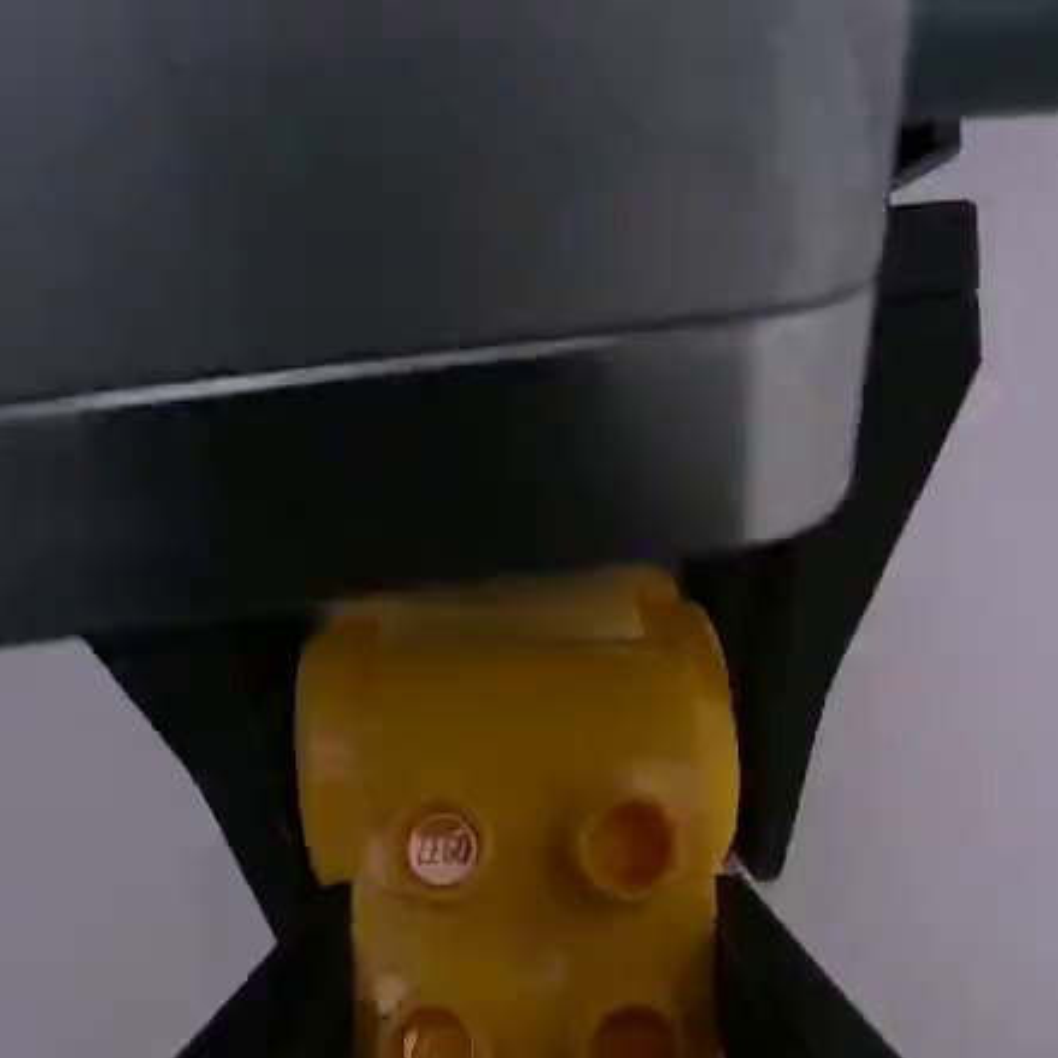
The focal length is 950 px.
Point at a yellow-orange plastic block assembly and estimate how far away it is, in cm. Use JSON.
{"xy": [518, 746], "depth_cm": 8.3}
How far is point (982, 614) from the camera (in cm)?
15.4
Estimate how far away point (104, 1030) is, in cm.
13.2
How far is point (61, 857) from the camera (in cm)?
13.9
